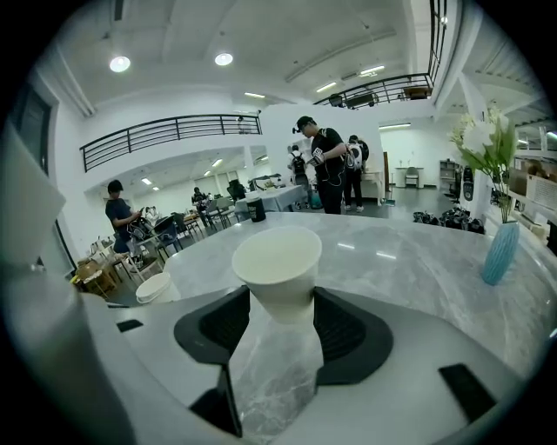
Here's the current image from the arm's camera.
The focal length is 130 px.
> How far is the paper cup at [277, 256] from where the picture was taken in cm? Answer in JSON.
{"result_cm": 9.0}
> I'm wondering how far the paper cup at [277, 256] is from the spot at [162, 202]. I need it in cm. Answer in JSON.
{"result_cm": 717.7}
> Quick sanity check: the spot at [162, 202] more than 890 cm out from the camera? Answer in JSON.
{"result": false}
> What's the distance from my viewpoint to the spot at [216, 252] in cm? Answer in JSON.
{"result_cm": 44.7}
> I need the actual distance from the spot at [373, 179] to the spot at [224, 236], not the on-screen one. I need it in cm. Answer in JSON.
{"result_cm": 296.2}
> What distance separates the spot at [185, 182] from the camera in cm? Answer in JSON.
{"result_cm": 525.5}
